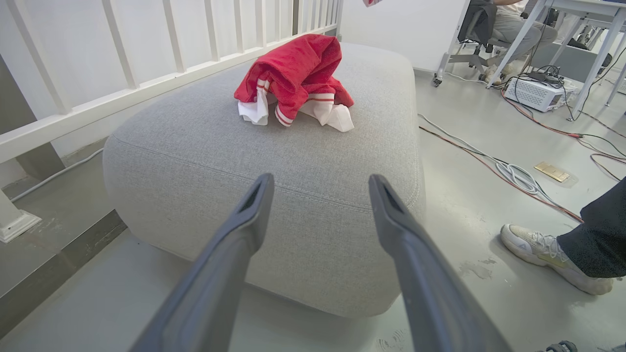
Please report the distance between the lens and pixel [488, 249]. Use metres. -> 0.668 metres
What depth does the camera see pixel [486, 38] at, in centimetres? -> 213.2 centimetres
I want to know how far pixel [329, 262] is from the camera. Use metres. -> 0.315 metres
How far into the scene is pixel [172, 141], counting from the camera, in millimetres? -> 351 millimetres
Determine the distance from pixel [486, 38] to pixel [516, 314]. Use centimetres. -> 247.7 centimetres
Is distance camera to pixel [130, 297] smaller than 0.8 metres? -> Yes
